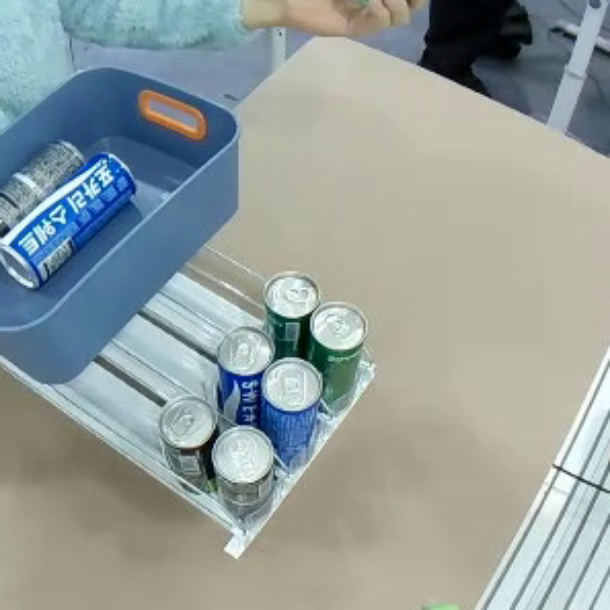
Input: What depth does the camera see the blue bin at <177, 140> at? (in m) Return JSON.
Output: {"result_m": 0.680}
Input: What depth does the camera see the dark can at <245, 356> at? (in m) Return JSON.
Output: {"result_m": 0.642}
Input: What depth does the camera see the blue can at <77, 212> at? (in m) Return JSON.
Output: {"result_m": 0.616}
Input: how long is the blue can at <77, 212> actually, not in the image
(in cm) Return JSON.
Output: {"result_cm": 13.8}
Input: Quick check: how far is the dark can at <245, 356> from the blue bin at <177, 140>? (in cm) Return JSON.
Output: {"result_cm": 22.2}
